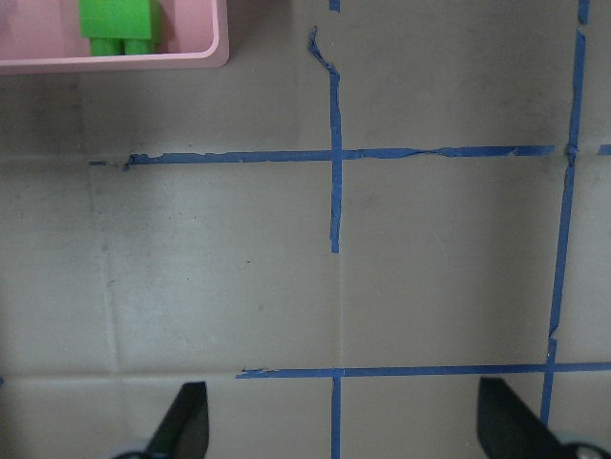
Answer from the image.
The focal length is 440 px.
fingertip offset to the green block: Left by 18.3 centimeters / up by 21.0 centimeters / forward by 25.7 centimeters.
